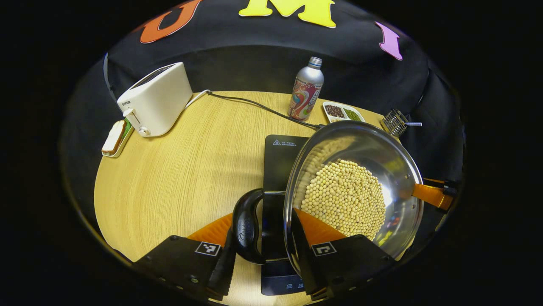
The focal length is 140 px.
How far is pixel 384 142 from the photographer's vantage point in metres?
0.18

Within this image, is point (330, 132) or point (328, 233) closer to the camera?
point (328, 233)

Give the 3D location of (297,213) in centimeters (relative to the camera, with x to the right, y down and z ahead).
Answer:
(2.7, 6.8, 12.8)

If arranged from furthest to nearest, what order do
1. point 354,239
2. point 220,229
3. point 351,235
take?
1. point 351,235
2. point 220,229
3. point 354,239

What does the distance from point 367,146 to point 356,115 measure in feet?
0.75

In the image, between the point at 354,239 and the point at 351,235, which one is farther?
the point at 351,235

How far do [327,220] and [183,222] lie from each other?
0.21 m

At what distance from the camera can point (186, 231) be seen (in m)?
0.14

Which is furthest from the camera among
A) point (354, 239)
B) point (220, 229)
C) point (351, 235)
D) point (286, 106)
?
point (286, 106)

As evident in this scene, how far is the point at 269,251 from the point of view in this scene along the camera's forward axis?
127mm

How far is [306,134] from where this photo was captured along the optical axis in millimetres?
286

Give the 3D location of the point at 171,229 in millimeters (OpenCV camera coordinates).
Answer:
(-154, 131, 138)

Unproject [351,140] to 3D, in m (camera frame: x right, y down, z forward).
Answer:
(0.131, -0.028, 0.191)

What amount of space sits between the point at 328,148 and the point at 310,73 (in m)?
0.17

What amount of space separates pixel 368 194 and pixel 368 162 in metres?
0.07

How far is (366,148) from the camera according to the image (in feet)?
0.65

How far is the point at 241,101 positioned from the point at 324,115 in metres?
0.23

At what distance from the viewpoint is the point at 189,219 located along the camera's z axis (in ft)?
0.51

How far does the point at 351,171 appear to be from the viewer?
0.690 feet

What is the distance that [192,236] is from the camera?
7.8cm

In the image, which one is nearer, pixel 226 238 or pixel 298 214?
pixel 226 238

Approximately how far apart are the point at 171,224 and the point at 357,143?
0.34 meters

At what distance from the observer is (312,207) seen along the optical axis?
0.17m
